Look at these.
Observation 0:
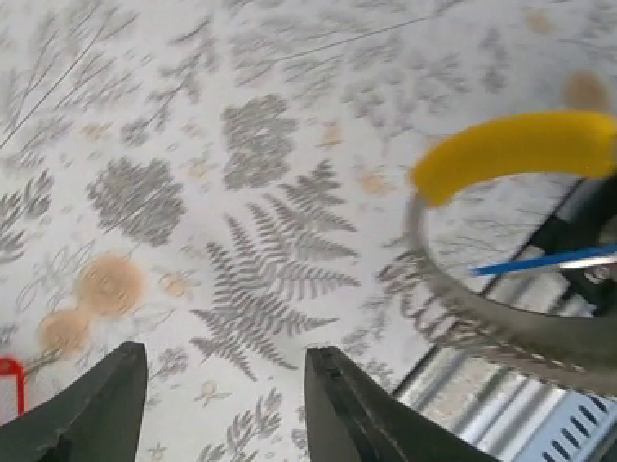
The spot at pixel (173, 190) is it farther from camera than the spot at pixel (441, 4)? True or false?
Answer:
False
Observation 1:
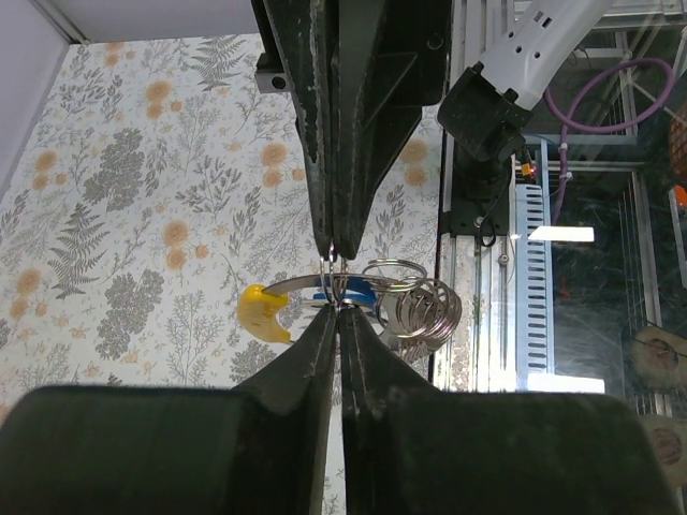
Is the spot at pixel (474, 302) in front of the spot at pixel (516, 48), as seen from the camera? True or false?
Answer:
False
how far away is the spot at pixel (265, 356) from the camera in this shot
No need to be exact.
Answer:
About 51cm.
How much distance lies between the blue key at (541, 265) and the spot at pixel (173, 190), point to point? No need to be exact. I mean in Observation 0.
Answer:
About 27cm apart.
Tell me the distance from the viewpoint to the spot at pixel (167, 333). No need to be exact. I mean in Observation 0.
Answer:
About 39cm.
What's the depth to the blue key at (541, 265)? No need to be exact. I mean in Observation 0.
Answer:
47cm from the camera.
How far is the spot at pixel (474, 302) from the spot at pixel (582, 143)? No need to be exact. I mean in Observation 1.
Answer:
Estimated: 26cm.
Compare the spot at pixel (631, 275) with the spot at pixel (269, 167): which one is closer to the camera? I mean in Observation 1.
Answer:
Looks like the spot at pixel (631, 275).
